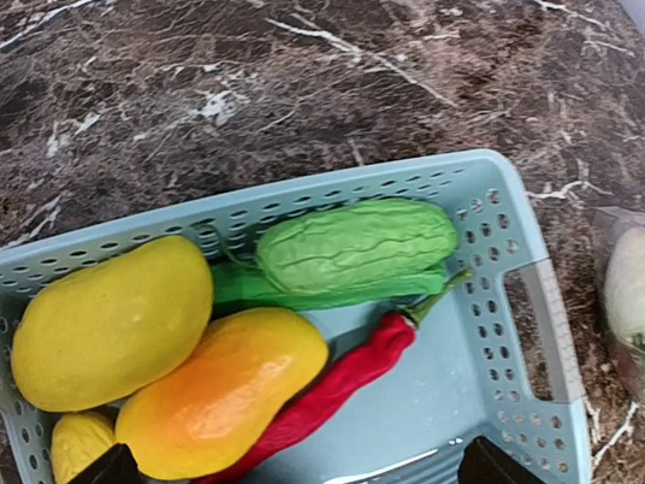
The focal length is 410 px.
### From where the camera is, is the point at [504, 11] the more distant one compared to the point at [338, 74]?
yes

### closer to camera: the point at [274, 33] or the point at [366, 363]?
the point at [366, 363]

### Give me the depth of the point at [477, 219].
23.1 cm

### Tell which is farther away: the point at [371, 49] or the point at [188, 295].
the point at [371, 49]

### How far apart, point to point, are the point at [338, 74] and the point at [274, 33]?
6.1 cm

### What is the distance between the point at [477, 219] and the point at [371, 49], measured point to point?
17.1 cm

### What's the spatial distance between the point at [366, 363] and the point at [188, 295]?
11.4 cm

